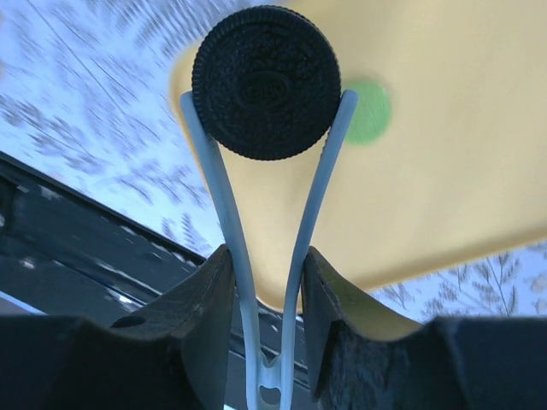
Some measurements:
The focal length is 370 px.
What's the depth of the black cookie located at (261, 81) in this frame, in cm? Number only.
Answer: 10.5
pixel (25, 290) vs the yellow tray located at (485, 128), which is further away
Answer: pixel (25, 290)
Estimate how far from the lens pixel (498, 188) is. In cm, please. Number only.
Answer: 27.2
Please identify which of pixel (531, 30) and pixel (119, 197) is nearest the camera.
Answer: pixel (531, 30)
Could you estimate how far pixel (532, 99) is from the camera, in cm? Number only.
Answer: 25.4
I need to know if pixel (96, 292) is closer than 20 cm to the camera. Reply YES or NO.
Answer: NO
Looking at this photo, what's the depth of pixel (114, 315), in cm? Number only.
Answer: 33.8
